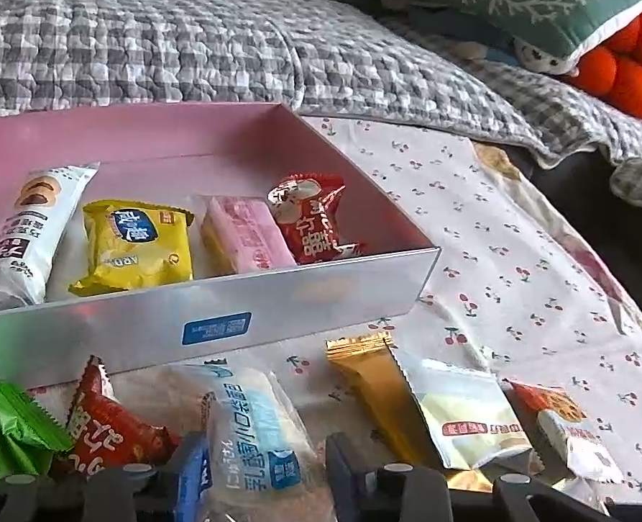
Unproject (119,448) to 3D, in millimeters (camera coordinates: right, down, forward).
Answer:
(-65, 60, 157)

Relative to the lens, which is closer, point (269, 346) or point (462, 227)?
point (269, 346)

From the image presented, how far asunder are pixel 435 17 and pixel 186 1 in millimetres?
481

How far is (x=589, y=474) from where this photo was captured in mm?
220

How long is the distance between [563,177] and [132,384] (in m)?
0.608

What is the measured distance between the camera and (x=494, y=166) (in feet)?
1.787

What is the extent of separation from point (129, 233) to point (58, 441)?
0.126 m

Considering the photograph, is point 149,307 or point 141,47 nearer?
point 149,307

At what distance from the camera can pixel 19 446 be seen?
0.144 meters

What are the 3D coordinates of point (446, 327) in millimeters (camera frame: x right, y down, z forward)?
(71, 36, 297)

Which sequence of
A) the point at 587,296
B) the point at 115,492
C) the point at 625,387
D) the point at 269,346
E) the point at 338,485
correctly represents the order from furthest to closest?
the point at 587,296 > the point at 625,387 > the point at 269,346 > the point at 338,485 > the point at 115,492

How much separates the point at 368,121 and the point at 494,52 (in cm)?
42.6

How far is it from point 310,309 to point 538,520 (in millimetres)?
185

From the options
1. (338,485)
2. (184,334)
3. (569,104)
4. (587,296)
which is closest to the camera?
(338,485)

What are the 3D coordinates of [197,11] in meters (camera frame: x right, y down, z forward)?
(-0.123, -0.266, 0.511)

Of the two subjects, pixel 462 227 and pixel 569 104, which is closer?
pixel 462 227

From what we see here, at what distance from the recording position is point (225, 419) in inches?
5.79

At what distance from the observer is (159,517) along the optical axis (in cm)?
8.9

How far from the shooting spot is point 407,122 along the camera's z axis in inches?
20.46

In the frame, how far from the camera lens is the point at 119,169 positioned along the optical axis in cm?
35.3

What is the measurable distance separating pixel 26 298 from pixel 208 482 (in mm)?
134

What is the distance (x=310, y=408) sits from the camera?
0.751ft

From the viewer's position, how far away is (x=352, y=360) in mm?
247
